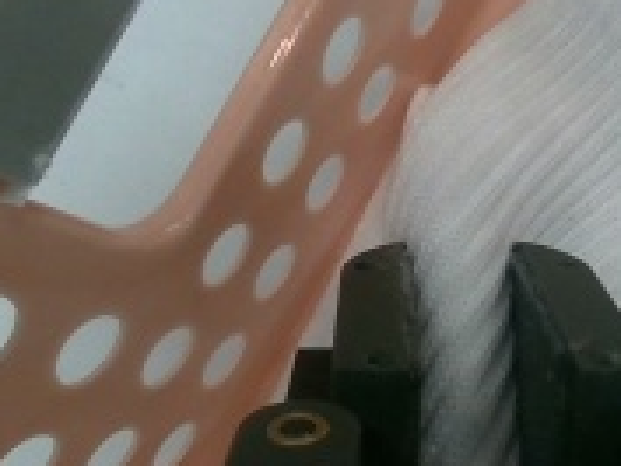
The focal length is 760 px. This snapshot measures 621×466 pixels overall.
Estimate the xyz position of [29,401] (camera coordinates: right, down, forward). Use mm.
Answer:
(-29, 17, 81)

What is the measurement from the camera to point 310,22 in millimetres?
90

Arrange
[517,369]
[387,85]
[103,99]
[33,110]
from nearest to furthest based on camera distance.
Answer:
[33,110], [517,369], [387,85], [103,99]

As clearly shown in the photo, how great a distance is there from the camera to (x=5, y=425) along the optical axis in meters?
0.080

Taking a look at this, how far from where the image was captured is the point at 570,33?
110 millimetres

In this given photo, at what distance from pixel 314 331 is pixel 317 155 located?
0.028 meters

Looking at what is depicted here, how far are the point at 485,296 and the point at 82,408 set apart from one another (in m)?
0.050

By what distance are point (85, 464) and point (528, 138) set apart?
7.0 centimetres

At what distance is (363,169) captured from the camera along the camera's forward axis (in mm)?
104

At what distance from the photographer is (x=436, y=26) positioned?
0.118m

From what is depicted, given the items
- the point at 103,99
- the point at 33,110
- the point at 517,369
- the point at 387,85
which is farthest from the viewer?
the point at 103,99

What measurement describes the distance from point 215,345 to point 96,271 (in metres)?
0.031

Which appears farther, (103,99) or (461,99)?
(103,99)

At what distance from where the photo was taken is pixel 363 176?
0.104 metres

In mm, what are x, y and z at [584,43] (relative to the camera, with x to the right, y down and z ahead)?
(40, -28, 108)

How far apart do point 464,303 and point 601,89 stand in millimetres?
37

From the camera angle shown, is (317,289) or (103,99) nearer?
(317,289)

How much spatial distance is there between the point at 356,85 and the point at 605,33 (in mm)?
37

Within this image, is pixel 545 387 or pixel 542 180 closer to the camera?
pixel 545 387

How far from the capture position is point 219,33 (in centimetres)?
14.9

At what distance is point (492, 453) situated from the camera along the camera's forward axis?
9.2 centimetres

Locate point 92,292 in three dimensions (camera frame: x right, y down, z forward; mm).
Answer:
(-22, 6, 82)

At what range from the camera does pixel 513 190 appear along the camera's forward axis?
9.9cm
